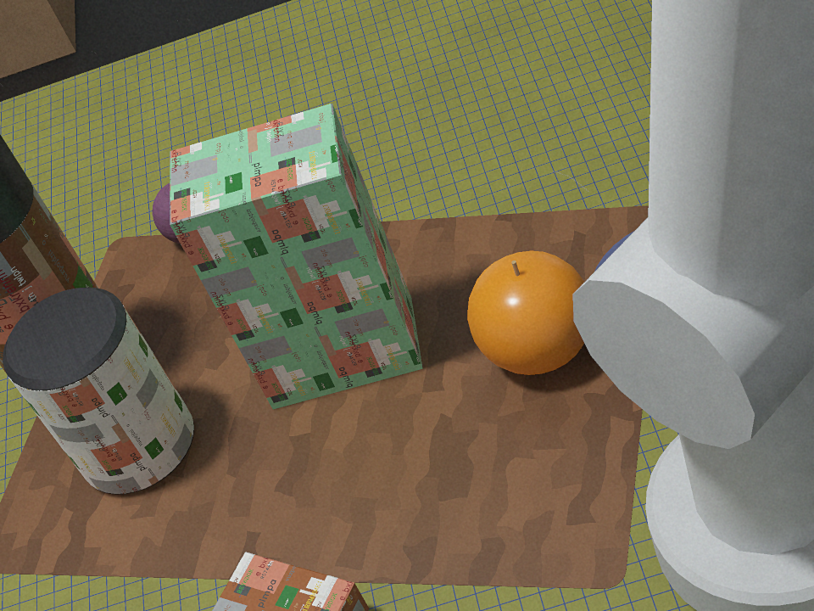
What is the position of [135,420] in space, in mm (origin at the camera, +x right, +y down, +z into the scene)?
(-154, 65, 822)

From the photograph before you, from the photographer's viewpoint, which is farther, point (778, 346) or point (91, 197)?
point (91, 197)

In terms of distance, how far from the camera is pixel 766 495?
0.646 m

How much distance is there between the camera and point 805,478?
645 millimetres

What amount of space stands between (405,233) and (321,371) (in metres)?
0.134

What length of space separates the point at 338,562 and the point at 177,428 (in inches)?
5.34

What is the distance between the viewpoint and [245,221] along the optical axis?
30.09 inches

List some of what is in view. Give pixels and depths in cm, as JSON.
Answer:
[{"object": "box", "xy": [294, 256], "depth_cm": 78.6}]

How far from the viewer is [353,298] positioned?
2.671 feet

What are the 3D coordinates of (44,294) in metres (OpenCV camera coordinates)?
(-0.211, -0.006, 0.844)

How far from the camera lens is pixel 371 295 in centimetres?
81.4

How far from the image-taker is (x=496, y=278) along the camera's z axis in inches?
31.79

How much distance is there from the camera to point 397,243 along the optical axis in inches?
37.07

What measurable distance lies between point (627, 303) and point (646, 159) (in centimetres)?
38.6

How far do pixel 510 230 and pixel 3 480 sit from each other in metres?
0.353

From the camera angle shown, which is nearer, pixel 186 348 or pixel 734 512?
pixel 734 512

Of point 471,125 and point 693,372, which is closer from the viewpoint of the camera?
point 693,372

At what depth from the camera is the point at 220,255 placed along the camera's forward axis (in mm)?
779
